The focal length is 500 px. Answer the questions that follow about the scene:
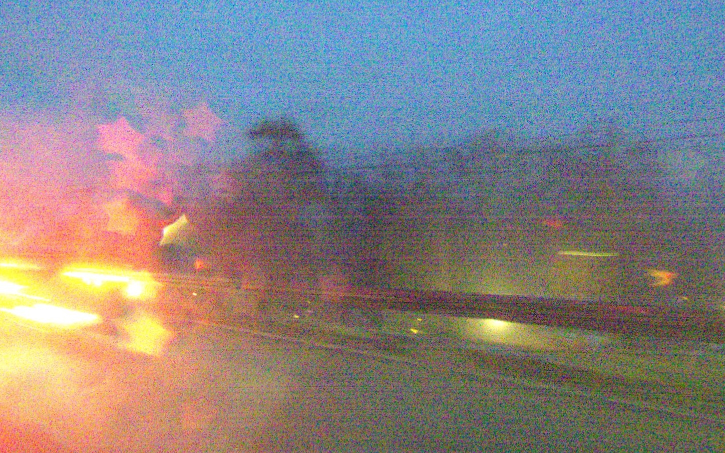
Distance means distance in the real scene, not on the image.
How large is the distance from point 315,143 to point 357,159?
26062 mm

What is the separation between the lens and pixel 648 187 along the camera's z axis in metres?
47.7

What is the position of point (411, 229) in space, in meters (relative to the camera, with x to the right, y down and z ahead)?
(4.90, 0.25, 49.68)

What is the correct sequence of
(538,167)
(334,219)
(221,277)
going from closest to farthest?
(221,277)
(334,219)
(538,167)

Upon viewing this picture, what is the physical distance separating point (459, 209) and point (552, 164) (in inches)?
418

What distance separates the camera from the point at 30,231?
1811 inches

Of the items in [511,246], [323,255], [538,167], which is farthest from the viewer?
[511,246]

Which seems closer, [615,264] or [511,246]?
[615,264]

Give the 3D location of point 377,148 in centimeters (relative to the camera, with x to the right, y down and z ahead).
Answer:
(166, -851, 5626)

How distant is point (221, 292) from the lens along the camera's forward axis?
9.58 m

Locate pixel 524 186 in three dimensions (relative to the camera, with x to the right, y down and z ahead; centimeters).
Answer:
(1872, -451, 5812)

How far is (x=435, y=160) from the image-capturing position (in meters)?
48.8

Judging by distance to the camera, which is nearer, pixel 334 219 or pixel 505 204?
pixel 334 219

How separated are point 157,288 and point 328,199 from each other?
2719 cm

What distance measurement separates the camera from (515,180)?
6294cm

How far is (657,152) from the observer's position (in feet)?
160

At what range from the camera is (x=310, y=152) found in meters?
35.5

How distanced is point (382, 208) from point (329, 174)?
1066 inches

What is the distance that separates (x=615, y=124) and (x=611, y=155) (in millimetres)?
2899

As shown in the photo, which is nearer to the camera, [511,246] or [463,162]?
[463,162]

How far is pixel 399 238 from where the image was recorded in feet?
192

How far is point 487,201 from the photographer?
50.2 metres

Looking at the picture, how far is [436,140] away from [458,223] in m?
14.6
